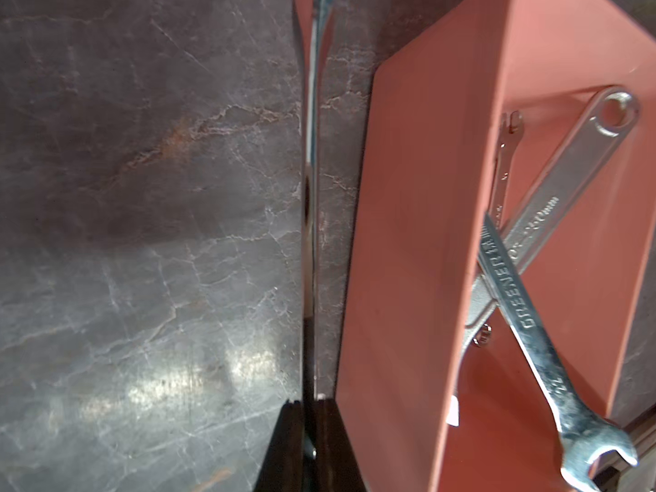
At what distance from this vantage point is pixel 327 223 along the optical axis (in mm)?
179

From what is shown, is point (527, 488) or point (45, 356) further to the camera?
point (527, 488)

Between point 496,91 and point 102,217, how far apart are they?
0.517ft

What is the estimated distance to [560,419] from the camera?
0.625 ft

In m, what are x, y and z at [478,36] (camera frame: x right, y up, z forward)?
(0.053, 0.070, 0.112)

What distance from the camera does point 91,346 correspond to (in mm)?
130

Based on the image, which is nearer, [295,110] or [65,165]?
[65,165]

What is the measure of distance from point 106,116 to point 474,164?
14.4 cm

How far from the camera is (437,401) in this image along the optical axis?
0.121 m

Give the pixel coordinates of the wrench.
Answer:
(312, 160)

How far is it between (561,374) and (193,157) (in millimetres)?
231

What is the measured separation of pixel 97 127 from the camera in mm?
118

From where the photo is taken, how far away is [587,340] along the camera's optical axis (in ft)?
0.682

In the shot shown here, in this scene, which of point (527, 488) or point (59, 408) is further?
point (527, 488)

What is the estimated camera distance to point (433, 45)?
5.29 inches

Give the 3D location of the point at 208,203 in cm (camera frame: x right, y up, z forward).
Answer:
(-5.8, 1.9, 14.4)

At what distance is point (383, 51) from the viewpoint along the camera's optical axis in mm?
179

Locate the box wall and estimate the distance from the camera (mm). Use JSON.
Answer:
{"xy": [419, 254], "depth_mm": 135}

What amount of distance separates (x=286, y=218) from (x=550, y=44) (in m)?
0.148
